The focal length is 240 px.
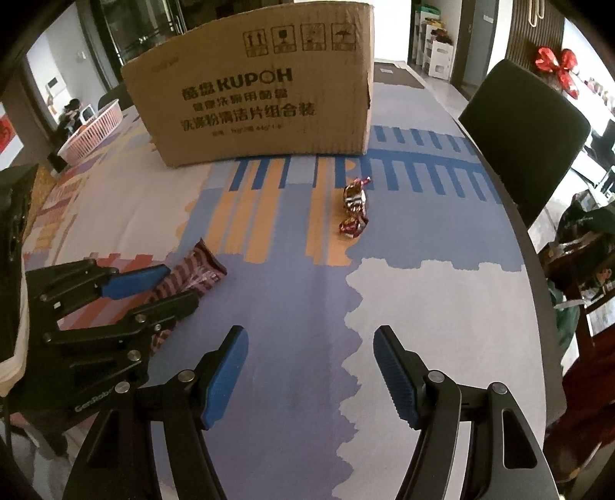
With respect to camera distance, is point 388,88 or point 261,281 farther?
point 388,88

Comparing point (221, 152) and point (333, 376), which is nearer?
point (333, 376)

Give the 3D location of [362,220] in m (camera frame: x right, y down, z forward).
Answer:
(0.037, -0.032, 0.164)

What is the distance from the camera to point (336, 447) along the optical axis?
0.106 meters

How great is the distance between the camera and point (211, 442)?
10.9cm

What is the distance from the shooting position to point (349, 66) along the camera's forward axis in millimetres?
127

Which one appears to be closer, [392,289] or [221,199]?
[392,289]

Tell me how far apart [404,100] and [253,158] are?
25.4 cm

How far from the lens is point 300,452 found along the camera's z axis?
4.17 inches

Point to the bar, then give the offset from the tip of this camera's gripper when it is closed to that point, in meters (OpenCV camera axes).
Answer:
(196, 273), offset (-0.081, -0.031, 0.022)

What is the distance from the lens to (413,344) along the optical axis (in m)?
0.131

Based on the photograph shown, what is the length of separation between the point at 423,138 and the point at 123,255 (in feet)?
1.152

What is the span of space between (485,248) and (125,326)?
25.2 centimetres

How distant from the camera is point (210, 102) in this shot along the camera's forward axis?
0.159 m

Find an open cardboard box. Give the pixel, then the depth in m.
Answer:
[261, 96], 0.157 m

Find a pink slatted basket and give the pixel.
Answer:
(92, 130)

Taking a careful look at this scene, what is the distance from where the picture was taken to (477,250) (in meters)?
0.156

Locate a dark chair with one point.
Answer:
[527, 127]

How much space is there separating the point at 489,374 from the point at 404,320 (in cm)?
7.7

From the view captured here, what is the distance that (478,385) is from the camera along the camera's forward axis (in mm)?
112

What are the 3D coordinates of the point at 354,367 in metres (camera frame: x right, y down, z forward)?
(0.025, 0.060, 0.129)
